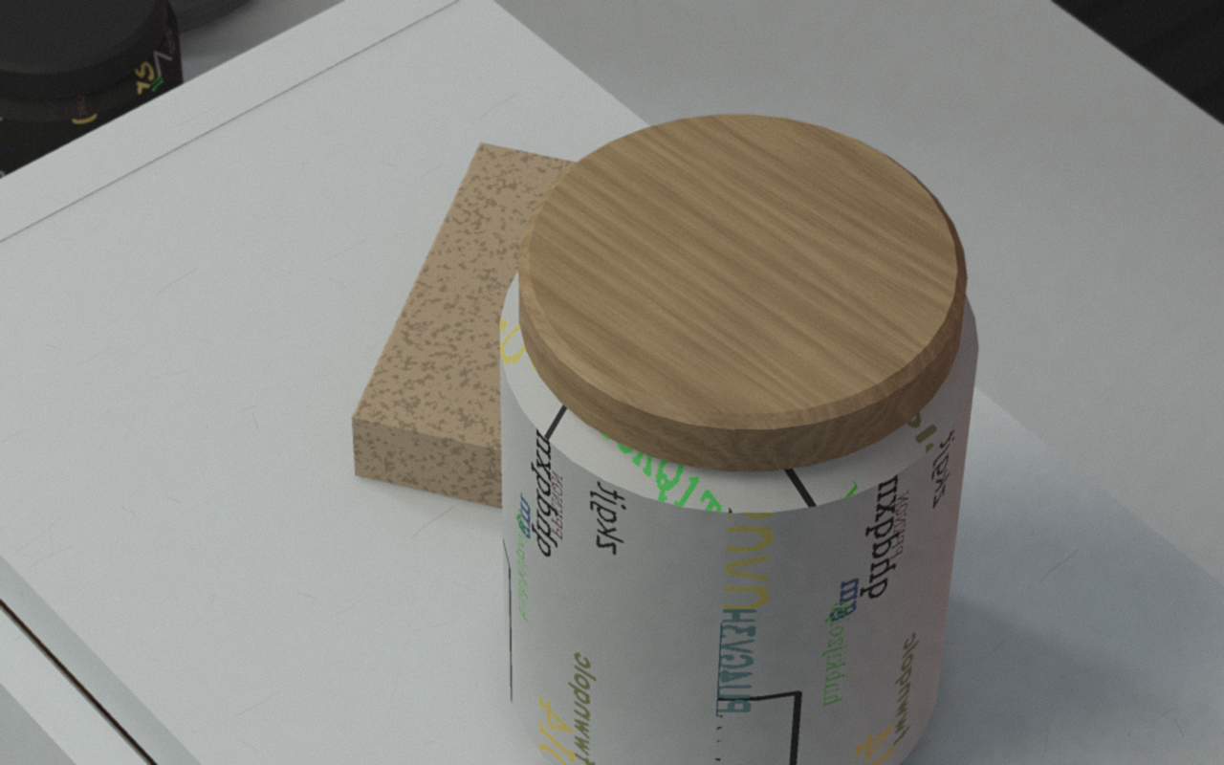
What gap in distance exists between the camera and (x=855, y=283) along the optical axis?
0.668m

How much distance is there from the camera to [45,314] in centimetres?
83.0

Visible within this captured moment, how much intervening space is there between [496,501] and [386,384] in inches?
1.36

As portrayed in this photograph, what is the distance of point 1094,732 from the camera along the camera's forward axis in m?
0.750

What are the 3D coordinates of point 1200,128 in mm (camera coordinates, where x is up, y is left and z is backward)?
(95, -220, -1370)

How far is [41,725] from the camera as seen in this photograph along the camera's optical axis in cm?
77.4

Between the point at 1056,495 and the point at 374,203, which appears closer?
the point at 1056,495

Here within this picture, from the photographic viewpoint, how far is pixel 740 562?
666 millimetres

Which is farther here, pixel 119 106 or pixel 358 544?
pixel 119 106

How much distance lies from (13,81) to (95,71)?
0.087 ft

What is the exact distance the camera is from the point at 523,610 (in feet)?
2.343

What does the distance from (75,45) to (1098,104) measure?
403 mm

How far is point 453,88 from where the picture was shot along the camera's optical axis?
88.4 cm

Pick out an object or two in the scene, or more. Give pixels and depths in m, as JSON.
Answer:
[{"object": "jar", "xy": [732, 449], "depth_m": 0.649}]

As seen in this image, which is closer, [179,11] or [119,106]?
[119,106]

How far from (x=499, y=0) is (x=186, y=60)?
12.3cm

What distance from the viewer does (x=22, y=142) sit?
1.204m

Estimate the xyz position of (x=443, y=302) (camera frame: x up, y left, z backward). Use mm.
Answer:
(18, 37, -805)
